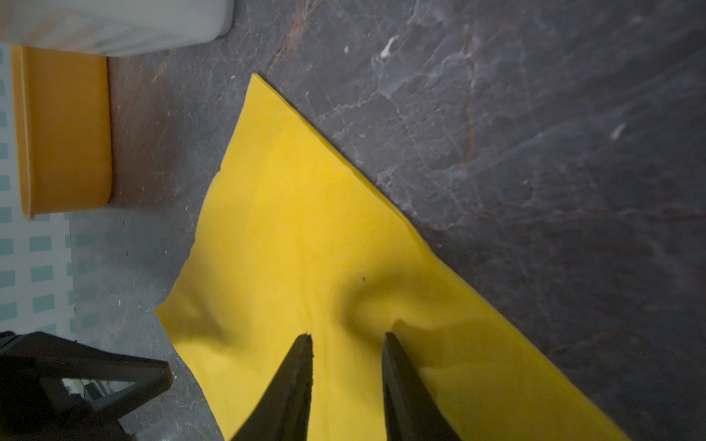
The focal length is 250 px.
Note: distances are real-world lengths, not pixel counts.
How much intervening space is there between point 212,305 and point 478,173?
17.9 cm

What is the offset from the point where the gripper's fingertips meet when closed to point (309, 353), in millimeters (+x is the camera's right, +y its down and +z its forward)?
(-13, 1, 1)

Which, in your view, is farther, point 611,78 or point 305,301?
point 305,301

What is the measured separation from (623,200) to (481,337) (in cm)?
5.0

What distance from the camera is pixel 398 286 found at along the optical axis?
92mm

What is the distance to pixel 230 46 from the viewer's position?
0.152m

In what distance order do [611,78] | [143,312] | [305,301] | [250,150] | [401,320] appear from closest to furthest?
[611,78] < [401,320] < [305,301] < [250,150] < [143,312]

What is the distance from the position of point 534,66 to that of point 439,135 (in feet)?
0.097

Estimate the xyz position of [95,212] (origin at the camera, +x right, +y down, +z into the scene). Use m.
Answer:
(-0.377, 0.002, 0.371)

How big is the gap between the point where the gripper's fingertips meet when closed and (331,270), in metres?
0.030

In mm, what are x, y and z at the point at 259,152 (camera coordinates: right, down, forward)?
(-48, -30, 136)

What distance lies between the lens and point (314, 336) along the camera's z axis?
0.385 feet

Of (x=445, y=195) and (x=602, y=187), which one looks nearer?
(x=602, y=187)

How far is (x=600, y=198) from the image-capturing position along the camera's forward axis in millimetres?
63

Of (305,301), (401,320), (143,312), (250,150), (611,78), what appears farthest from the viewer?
(143,312)

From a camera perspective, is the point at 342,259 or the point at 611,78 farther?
the point at 342,259

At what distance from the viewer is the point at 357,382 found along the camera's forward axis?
4.10 inches

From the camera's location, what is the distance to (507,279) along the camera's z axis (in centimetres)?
7.5

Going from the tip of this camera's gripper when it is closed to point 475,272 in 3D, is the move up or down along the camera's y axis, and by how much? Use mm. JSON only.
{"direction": "up", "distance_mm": 32}

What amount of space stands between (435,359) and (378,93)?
0.093 meters

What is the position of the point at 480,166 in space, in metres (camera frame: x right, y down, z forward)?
(0.042, -0.013, 0.078)

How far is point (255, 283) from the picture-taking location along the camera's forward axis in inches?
5.55

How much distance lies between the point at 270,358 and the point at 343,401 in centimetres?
4.9

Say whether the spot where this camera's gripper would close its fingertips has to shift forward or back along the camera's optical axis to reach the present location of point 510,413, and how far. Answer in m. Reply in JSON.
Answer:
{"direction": "back", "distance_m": 0.020}

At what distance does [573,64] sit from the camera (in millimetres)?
65

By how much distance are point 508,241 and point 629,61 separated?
4.9cm

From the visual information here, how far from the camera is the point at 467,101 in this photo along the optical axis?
0.259 feet
